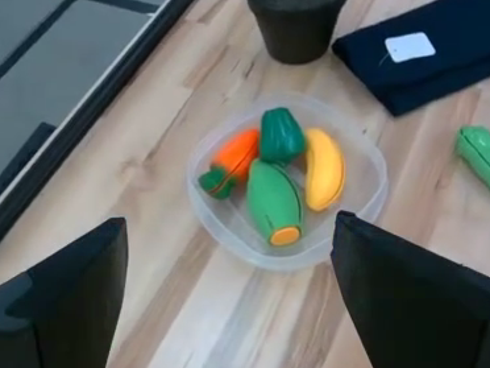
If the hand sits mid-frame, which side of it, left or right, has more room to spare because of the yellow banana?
Left.
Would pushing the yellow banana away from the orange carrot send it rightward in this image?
Yes.
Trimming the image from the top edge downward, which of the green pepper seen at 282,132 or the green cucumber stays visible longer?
The green cucumber.
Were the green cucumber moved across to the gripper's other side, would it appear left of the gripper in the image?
Yes.
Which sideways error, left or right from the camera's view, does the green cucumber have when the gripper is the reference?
Right.
